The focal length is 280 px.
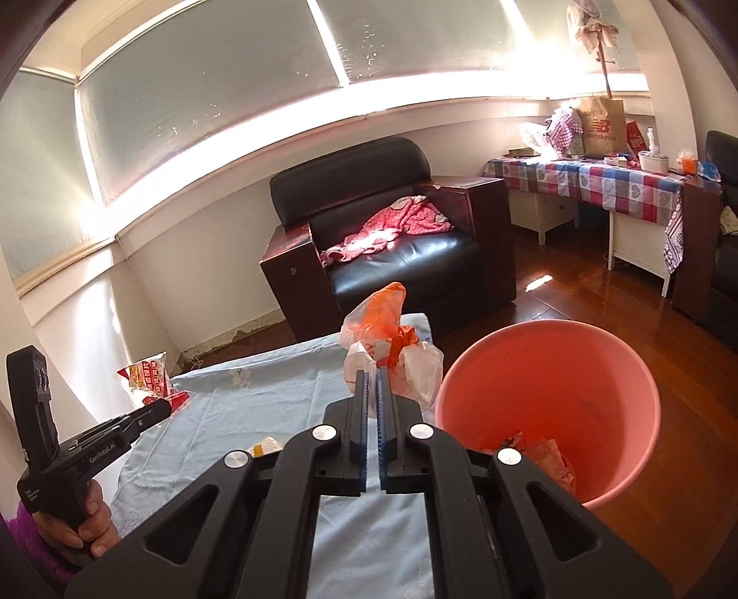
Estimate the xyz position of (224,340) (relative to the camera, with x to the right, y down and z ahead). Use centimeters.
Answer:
(-94.4, 23.9, 166.4)

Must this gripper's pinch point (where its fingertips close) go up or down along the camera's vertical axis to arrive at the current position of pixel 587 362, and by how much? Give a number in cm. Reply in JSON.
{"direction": "down", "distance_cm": 3.3}

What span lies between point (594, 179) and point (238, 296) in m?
2.022

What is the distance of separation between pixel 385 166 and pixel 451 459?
144.8cm

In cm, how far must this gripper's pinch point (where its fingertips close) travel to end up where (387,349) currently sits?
2.0

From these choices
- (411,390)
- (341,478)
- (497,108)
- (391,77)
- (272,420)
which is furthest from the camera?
(497,108)

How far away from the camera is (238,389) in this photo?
1.384 ft

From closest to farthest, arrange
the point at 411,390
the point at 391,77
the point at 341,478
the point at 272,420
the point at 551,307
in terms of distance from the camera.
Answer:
the point at 341,478 → the point at 411,390 → the point at 272,420 → the point at 551,307 → the point at 391,77

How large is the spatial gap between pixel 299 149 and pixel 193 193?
0.614 m

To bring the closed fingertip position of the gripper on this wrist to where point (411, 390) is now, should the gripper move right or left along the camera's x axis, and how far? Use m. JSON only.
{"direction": "right", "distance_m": 0.019}

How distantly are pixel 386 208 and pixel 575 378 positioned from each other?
1.189 metres

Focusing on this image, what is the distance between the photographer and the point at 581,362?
26.3 cm

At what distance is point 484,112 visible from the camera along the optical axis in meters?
1.422

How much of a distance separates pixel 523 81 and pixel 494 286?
66.27 inches

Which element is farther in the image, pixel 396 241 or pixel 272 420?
pixel 396 241

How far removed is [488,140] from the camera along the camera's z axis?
154.2 centimetres

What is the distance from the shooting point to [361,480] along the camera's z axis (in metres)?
0.065

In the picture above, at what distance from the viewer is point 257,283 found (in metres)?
1.583

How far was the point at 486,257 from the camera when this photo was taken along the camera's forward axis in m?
1.004

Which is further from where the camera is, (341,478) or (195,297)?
(195,297)

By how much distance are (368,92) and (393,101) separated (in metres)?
0.151

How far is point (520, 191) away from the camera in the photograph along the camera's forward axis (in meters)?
1.496

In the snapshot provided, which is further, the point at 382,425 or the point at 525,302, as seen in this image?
the point at 525,302

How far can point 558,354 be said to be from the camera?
28.2 centimetres

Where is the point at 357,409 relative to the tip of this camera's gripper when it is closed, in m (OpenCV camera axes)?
(-0.006, -0.001, -0.038)

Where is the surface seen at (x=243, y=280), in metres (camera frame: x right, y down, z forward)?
(-0.746, -0.133, 1.550)

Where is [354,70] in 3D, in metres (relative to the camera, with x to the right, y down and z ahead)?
(-0.092, -1.299, 1.187)
